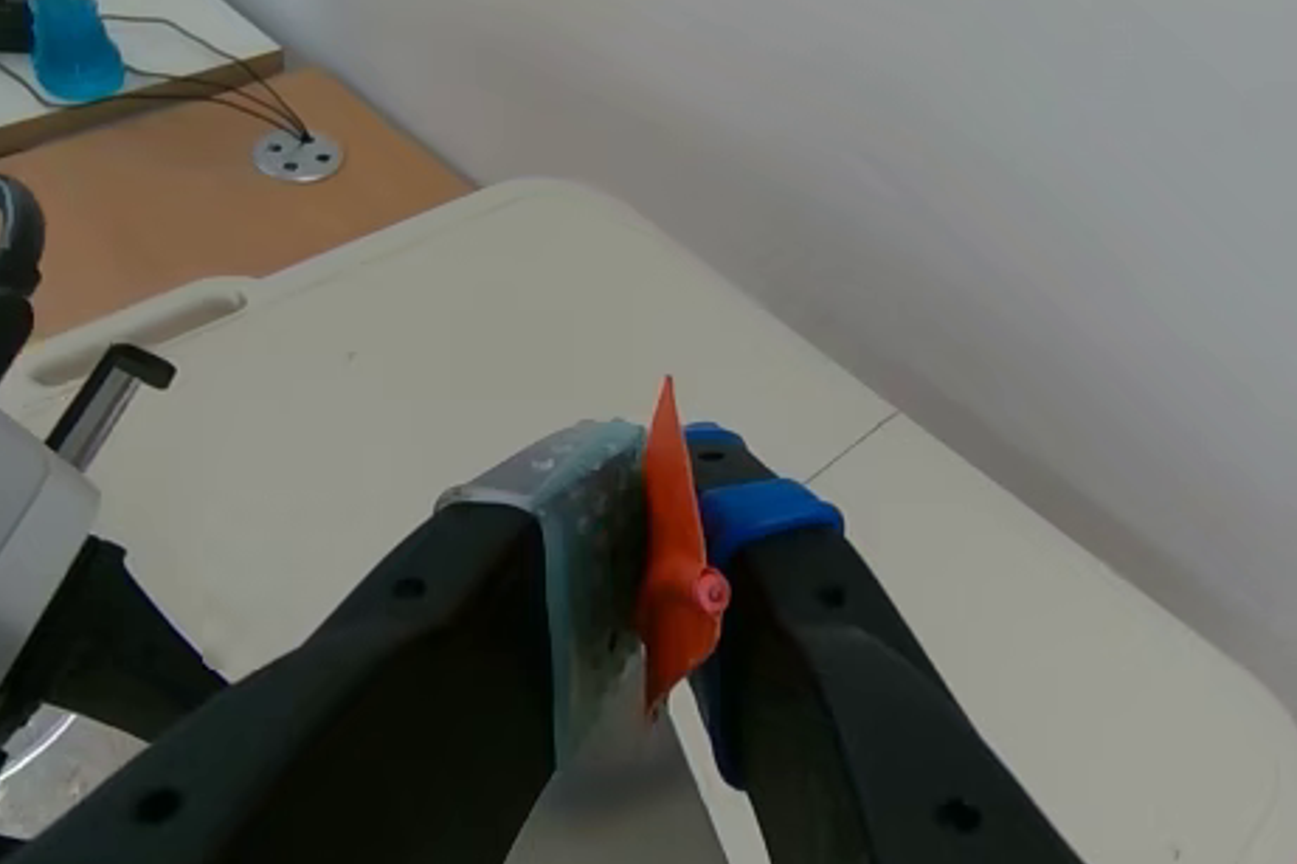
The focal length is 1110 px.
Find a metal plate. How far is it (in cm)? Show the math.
Location: (288, 161)
Endpoints: (254, 153), (340, 161)
Size in pixels = √((340 − 254)² + (161 − 153)²) = 86 px
Physical size ≈ 7.4 cm
Distance from the camera = focal length × physical size / size in pixels = 1110 × 7.4 / 86 = 95.5 cm
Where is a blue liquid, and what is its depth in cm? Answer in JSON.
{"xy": [77, 63], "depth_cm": 93.3}
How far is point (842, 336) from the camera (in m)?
0.785
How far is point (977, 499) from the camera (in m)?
0.564
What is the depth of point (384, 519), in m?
0.484
